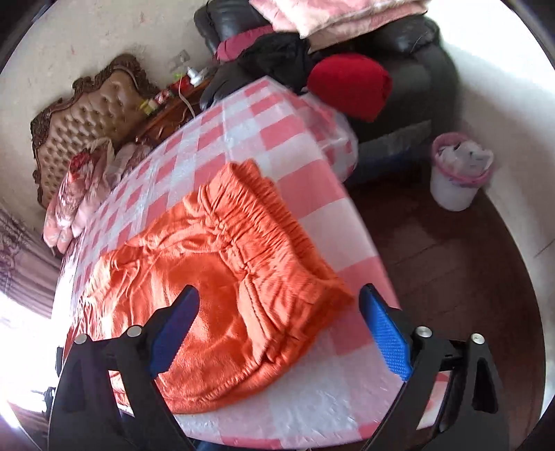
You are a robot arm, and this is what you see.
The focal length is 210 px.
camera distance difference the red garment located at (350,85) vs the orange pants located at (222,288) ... 25.5 cm.
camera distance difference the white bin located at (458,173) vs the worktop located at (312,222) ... 31.4 cm.
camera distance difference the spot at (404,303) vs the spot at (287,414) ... 48.6 cm.
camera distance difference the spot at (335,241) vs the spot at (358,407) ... 6.3 cm.
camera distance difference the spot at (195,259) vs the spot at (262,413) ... 7.0 cm.
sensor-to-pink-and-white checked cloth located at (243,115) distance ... 33.4 cm.
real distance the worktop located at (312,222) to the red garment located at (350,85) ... 44.8 cm.
